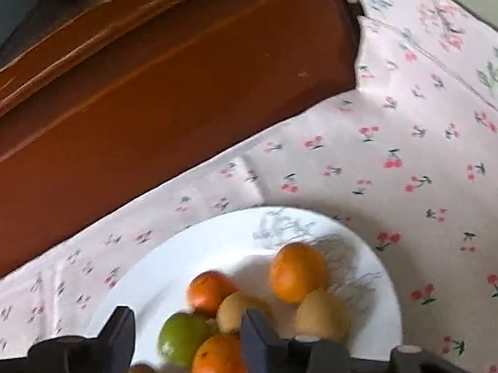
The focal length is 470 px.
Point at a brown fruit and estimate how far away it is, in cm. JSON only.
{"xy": [324, 317], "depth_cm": 21.9}
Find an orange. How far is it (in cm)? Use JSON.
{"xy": [300, 272], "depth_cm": 24.2}
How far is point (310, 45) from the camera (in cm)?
34.3
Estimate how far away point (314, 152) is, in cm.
34.2
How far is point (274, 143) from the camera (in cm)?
36.5
